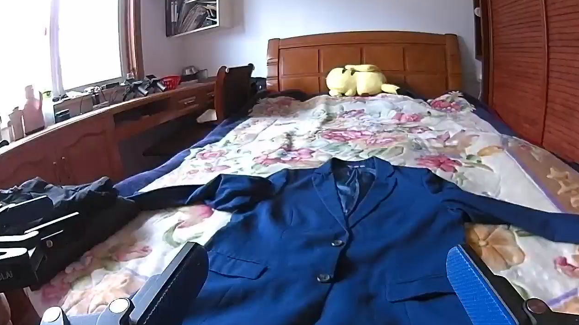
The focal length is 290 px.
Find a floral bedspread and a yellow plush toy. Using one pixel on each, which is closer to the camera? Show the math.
Floral bedspread: pixel (545, 180), depth ≈ 51.4 cm
Yellow plush toy: pixel (351, 80), depth ≈ 161.1 cm
Depths: 51.4 < 161.1
Answer: floral bedspread
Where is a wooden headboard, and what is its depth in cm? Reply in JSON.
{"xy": [420, 62], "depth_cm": 170.5}
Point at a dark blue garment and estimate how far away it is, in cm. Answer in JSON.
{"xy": [348, 304], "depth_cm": 30.9}
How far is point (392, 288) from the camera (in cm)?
33.1
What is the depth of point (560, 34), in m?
0.65
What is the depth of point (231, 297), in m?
0.33
